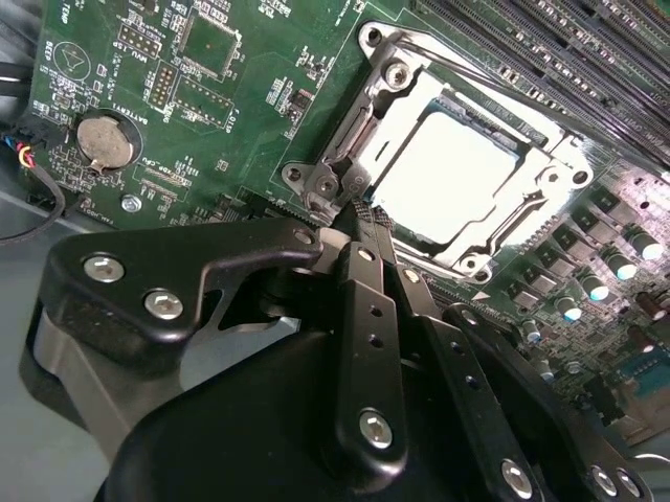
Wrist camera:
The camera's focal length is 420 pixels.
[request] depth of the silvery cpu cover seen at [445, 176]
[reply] About 15.1 centimetres.
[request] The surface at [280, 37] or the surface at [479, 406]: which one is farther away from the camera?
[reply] The surface at [280, 37].
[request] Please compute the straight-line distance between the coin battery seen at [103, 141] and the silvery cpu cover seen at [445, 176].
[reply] About 12.5 centimetres.
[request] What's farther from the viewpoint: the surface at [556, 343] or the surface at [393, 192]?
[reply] The surface at [556, 343].
